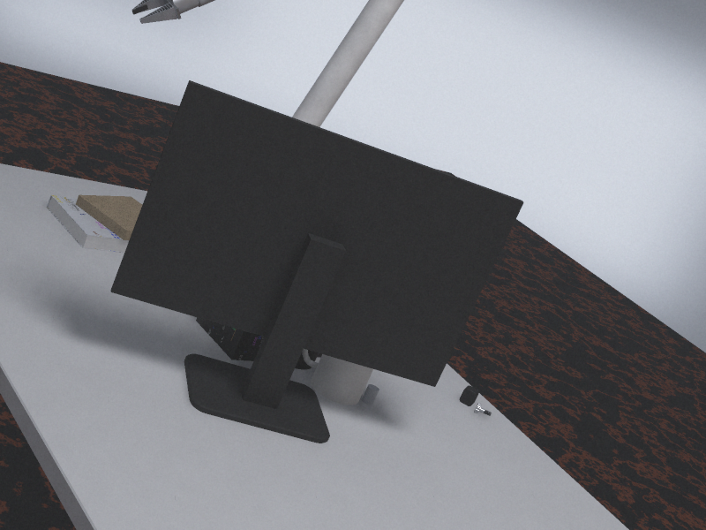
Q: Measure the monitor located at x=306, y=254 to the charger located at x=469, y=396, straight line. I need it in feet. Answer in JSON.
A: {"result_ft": 1.9}
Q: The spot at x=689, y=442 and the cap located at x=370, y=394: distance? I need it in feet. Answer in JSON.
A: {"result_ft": 11.8}
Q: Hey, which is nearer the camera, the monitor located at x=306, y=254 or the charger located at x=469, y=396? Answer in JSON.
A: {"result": "monitor"}
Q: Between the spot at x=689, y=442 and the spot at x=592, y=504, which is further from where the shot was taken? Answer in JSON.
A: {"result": "spot at x=689, y=442"}
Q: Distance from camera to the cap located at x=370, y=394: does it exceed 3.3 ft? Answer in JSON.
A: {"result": true}
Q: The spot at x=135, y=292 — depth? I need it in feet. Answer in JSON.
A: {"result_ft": 5.4}
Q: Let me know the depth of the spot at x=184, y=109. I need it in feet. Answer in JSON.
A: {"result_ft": 5.1}
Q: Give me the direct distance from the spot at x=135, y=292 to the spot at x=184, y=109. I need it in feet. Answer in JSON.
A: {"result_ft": 0.9}
